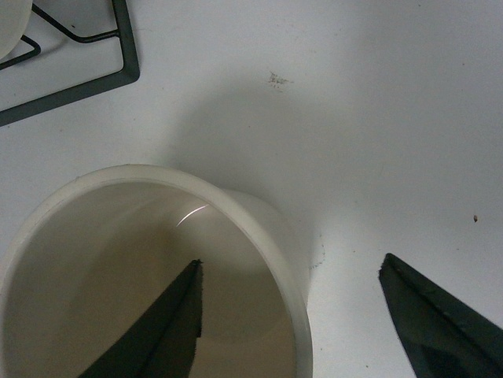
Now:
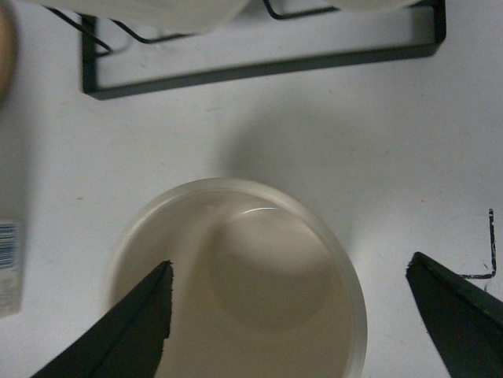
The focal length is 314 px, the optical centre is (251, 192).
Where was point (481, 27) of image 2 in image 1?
[174, 47]
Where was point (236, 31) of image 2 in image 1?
out of view
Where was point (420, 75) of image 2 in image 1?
[134, 100]
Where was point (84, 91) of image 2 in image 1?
out of view
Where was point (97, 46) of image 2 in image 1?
out of view
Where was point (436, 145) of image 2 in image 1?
[156, 162]
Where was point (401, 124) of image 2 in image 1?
[126, 148]
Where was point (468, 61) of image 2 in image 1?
[169, 79]
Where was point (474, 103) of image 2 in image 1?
[180, 117]
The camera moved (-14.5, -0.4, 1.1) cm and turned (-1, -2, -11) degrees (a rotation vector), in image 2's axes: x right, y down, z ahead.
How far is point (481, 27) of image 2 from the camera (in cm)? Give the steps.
Same point in image 1: (174, 47)
Lens distortion: small
Corrected for the turn = (174, 47) rotated by (1, 2, 11) degrees = (214, 30)
Disparity in x = 214 - 481 = -267 px
Pixels from centre = 214 - 251 = -37 px
Depth = (focal length · move right - pixels from centre · move ahead) / disparity = (314 · (-14.5) - (-37) · 1.1) / (-267) = (-4553 - (-40.7)) / (-267) = -4512.3 / (-267) = 16.9 cm
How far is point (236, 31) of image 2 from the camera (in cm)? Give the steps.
Same point in image 1: out of view, so can't triangulate
Depth ≈ 19.7 cm
